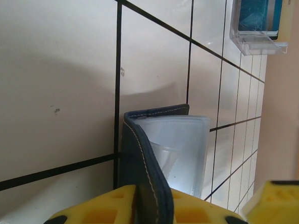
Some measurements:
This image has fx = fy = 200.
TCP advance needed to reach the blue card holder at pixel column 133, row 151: 1.6cm
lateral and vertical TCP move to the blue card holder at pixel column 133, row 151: 0.7cm to the left / 1.4cm up
